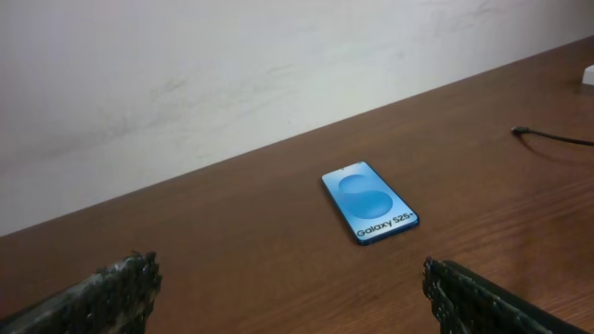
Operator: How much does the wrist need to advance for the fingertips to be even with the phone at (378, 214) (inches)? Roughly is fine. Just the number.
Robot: 9
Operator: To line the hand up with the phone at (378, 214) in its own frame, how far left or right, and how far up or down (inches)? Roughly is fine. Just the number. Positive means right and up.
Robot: [4, -5]
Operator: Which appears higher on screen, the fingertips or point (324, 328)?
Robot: the fingertips
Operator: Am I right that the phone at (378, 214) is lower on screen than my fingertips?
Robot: no
